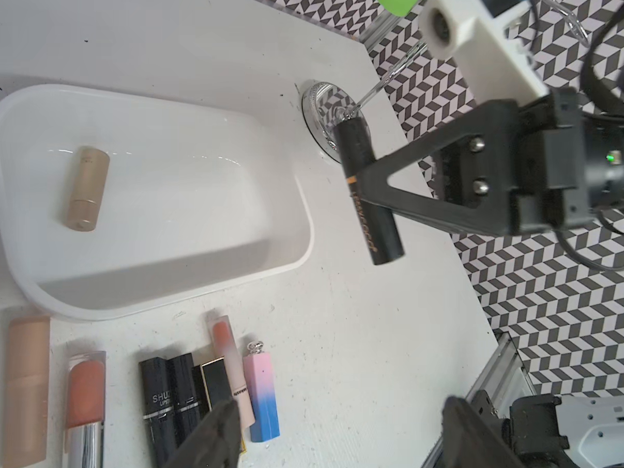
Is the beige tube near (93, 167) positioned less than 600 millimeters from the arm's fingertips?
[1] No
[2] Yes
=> 2
